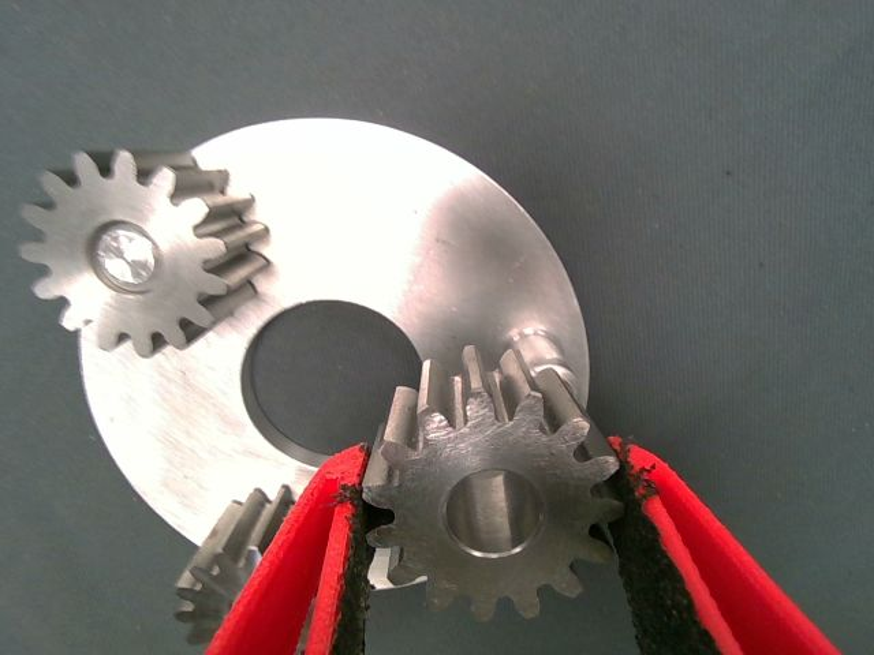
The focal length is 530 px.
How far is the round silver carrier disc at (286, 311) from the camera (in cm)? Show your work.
Actual size ≈ 12.5 cm
Opposite edges: (85, 386), (532, 220)
Size in the image = sqrt((532 - 85)^2 + (386 - 220)^2) = 477 px
Depth = focal length * actual size / size in the image = 530 * 12.5 / 477 = 13.9 cm
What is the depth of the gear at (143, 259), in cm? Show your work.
Actual size ≈ 4.0 cm
Opposite edges: (140, 354), (147, 153)
Size in the image = sqrt((147 - 140)^2 + (354 - 153)^2) = 201 px
Depth = focal length * actual size / size in the image = 530 * 4.0 / 201 = 10.5 cm
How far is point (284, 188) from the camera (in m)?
0.12
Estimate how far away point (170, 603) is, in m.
0.17
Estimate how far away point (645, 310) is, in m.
0.14
